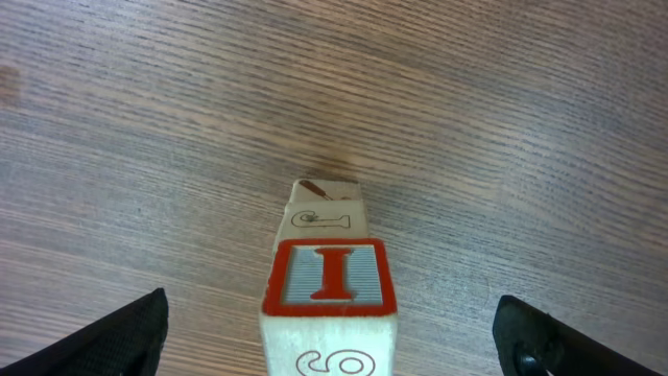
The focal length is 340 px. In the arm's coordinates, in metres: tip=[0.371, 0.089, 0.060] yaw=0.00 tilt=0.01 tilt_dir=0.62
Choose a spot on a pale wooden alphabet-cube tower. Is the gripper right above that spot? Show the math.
Pale wooden alphabet-cube tower: pixel (328, 314)
Where the gripper would land: (330, 311)
Offset right in the image ≈ 0.000 m
Offset up in the image ≈ 0.017 m
Image right, in the arm's axes = (cos(yaw), sin(yaw)) = (cos(0.00), sin(0.00)) = (1.000, 0.000)
Image up, in the arm's axes = (-sin(yaw), cos(yaw)) = (0.000, 1.000)
Move = offset right · image right + offset up · image up = 0.000 · (1.000, 0.000) + 0.017 · (0.000, 1.000) = (0.000, 0.017) m
New position = tip + move = (0.371, 0.089) + (0.000, 0.017) = (0.371, 0.106) m
Distance to move = √(0.000² + 0.017²) = 0.017 m
Lined up (within 0.02 m)? 0.017 < 0.02, so yes
